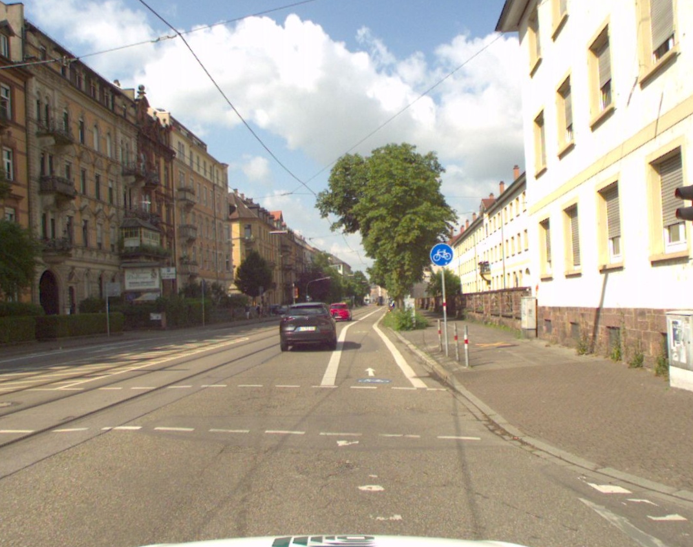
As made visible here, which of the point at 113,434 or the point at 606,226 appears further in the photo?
the point at 606,226

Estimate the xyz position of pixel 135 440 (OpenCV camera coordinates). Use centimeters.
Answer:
(-241, 187, 691)

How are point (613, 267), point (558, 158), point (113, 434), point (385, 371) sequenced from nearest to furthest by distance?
point (113, 434), point (613, 267), point (385, 371), point (558, 158)

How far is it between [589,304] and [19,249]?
21210 mm

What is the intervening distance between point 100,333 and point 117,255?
1611 cm

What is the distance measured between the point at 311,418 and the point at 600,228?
27.7 feet

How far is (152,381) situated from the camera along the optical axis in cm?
1268

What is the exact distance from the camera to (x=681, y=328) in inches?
354

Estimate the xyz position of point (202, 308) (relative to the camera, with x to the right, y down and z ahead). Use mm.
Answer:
(-11889, 2828, 50185)

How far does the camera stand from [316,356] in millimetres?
17289

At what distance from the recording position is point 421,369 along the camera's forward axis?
47.1 feet

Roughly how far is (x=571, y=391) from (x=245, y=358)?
9.89m

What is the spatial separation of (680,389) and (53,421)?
8560 mm

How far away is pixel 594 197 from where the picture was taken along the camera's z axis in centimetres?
1384

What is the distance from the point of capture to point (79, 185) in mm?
43691

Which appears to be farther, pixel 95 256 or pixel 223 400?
pixel 95 256

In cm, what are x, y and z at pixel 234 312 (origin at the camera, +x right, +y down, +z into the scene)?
(-1128, 385, 6152)

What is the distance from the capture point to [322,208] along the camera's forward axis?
153 feet

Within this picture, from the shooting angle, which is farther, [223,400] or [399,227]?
[399,227]

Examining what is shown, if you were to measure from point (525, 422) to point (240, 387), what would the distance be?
5427mm

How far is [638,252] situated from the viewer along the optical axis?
11543 mm

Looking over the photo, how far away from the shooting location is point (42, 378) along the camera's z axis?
14.5m

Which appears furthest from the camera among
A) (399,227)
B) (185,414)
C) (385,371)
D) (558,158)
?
(399,227)
